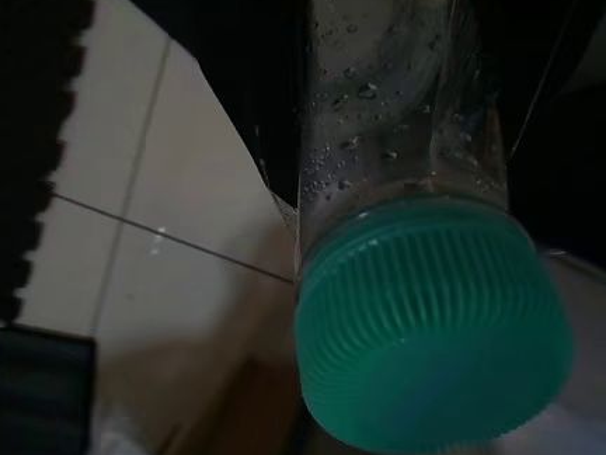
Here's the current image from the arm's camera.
From the lens, the green cap at column 429, row 325 is about 0.054 m away.
As for pixel column 373, row 208 and pixel column 0, row 278, the farther away is pixel column 0, row 278.
The segment joining the green cap at column 429, row 325 and pixel column 183, row 160 has a length of 0.671 m.
Pixel column 160, row 364 appears at a camera distance of 0.759 m.
The camera's distance to pixel column 222, row 334 comes out to 0.736 m.
